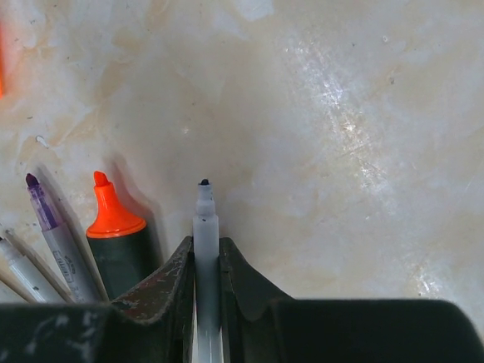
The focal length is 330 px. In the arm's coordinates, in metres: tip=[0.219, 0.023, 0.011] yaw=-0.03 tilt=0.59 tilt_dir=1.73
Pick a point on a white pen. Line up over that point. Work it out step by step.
White pen: pixel (205, 218)
Where the gripper would land: (209, 246)
Offset right in the image ≈ 0.000 m
Offset up in the image ≈ 0.018 m
Image right, in the arm's axes = (cos(yaw), sin(yaw)) = (cos(-0.03), sin(-0.03)) = (1.000, -0.030)
Image up, in the arm's axes = (-sin(yaw), cos(yaw)) = (0.030, 1.000)
Move = offset right × image right + offset up × image up = 0.000 × (1.000, -0.030) + 0.018 × (0.030, 1.000) = (0.001, 0.018) m
New position = tip + move = (0.219, 0.023) + (0.001, 0.018) = (0.220, 0.041) m
Distance to move = √(0.001² + 0.018²) = 0.018 m
Lined up already (within 0.02 m)? 0.018 < 0.02, so yes
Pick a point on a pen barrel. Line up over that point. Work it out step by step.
Pen barrel: pixel (126, 260)
Where the gripper would land: (209, 246)
Offset right in the image ≈ -0.034 m
Offset up in the image ≈ -0.003 m
Image right, in the arm's axes = (cos(yaw), sin(yaw)) = (cos(-0.03), sin(-0.03)) = (1.000, -0.030)
Image up, in the arm's axes = (-sin(yaw), cos(yaw)) = (0.030, 1.000)
Move = offset right × image right + offset up × image up = -0.034 × (1.000, -0.030) + (-0.003) × (0.030, 1.000) = (-0.034, -0.002) m
New position = tip + move = (0.219, 0.023) + (-0.034, -0.002) = (0.185, 0.021) m
Distance to move = √((-0.034)² + (-0.002)²) = 0.034 m
Lined up already (within 0.02 m)? 0.034 ≥ 0.02, so no
